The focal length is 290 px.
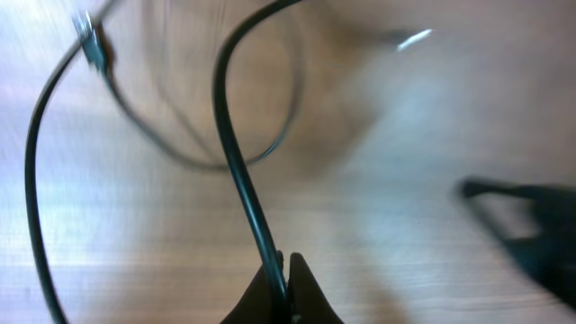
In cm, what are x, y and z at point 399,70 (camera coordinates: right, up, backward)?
(10.2, 8.5, -26.9)

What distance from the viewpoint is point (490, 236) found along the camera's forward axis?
15.82 inches

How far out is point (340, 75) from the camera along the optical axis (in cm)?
25.7

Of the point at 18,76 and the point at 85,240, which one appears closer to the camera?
the point at 18,76

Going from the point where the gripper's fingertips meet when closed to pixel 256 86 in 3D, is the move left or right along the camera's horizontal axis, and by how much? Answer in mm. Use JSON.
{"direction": "left", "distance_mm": 26}

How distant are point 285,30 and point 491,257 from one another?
0.43 metres

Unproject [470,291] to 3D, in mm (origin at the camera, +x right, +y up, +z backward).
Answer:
(279, -197, -443)

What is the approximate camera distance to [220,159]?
0.26 metres

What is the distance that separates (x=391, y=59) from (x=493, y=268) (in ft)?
1.23

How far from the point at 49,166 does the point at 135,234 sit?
8.9cm

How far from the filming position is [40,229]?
245 millimetres

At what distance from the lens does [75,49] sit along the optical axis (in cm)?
20.2

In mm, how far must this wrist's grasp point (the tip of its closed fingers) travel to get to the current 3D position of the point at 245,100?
176

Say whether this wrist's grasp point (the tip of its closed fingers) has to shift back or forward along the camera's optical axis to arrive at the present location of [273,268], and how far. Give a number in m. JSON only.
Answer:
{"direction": "back", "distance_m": 0.017}

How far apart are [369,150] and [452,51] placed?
12.1cm

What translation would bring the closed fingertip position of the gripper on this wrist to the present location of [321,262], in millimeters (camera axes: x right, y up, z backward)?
(40, -82, -245)

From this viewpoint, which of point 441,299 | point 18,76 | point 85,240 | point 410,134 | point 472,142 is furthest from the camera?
point 441,299

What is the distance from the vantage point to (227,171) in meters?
0.27

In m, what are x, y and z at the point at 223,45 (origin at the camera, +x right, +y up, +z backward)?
(-0.050, 0.090, -0.224)

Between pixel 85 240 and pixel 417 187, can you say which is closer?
pixel 85 240

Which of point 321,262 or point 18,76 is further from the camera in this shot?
point 321,262

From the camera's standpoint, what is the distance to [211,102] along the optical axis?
0.781 ft

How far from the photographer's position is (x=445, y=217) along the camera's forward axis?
0.36m

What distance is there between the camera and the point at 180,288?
12.01 inches

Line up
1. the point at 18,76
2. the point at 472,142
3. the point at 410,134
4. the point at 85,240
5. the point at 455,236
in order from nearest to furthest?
the point at 18,76 → the point at 85,240 → the point at 410,134 → the point at 472,142 → the point at 455,236

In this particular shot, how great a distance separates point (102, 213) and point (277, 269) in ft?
0.78

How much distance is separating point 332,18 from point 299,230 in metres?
0.21
